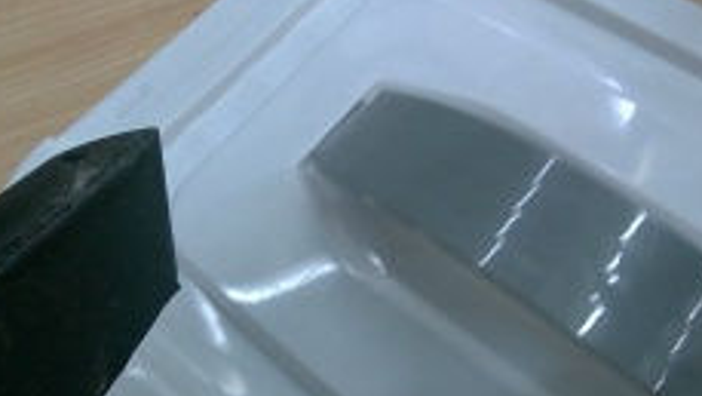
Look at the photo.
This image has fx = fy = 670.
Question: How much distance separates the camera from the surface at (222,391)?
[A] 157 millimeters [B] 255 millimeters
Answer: [A]

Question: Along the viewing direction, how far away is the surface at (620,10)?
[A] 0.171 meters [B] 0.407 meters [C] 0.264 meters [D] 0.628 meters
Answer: [A]

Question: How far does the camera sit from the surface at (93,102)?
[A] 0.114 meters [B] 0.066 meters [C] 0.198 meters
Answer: [C]

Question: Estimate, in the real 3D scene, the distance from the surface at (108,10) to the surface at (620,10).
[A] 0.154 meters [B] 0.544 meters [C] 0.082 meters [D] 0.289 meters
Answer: [A]

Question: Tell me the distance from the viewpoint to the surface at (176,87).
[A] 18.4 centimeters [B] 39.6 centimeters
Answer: [A]

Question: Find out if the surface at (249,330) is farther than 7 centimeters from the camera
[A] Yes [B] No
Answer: [A]

